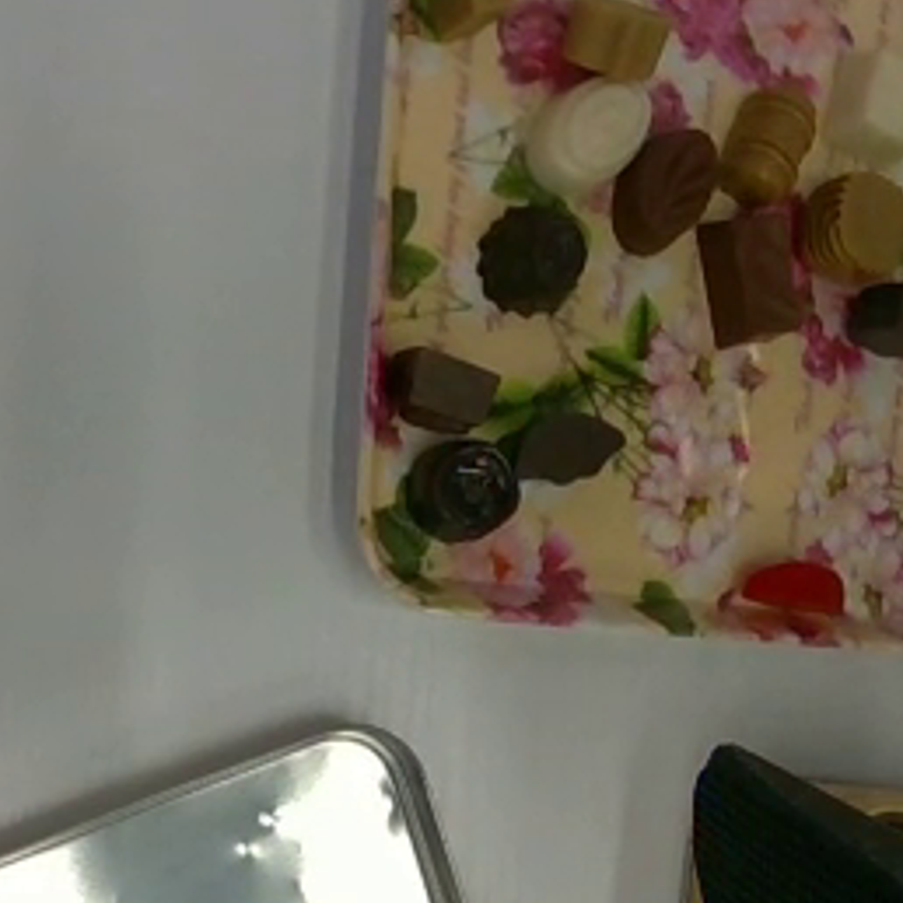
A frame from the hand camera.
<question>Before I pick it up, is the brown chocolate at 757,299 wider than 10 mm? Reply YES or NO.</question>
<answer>YES.</answer>
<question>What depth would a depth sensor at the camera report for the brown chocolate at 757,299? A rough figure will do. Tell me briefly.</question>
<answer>Around 380 mm.</answer>
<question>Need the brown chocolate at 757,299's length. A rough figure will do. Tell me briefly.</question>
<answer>34 mm or so.</answer>
